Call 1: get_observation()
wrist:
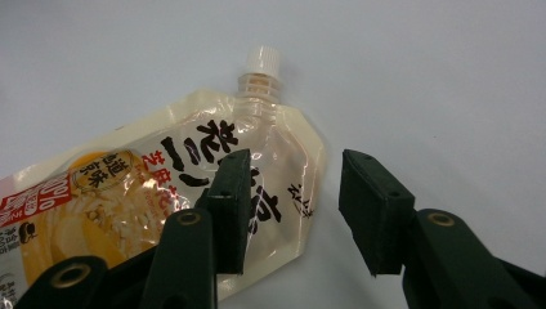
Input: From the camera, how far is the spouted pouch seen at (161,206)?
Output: 11.3 centimeters.
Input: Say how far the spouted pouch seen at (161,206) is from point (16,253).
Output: 5.0 centimeters.
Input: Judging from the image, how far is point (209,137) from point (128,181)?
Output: 4.0 centimeters.
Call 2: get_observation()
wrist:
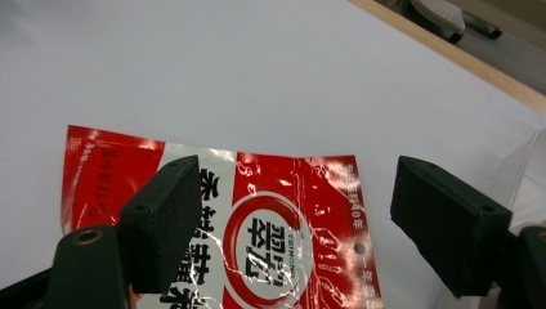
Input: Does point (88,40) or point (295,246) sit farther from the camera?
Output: Point (88,40).
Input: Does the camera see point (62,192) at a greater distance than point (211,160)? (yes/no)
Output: No.
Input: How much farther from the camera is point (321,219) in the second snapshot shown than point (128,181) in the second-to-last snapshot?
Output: 9.6 centimeters.
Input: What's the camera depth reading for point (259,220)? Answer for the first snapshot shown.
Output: 12.1 centimeters.
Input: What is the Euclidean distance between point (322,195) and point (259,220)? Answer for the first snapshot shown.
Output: 3.2 centimeters.
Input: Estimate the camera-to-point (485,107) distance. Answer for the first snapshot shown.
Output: 15.0 centimeters.
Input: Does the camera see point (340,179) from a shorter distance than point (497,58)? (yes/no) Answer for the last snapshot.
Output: Yes.
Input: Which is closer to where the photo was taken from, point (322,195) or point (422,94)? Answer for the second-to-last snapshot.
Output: Point (322,195).
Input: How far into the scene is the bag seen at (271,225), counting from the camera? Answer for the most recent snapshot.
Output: 20.5 centimeters.
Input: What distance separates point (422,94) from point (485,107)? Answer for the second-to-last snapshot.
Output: 3.4 centimeters.
